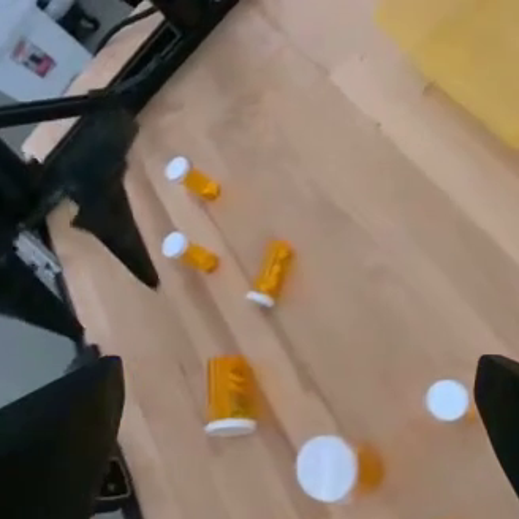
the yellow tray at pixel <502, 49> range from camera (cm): 43.3
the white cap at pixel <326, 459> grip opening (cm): 4.5
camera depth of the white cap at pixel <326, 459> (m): 0.356
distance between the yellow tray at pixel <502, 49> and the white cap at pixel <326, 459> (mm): 370
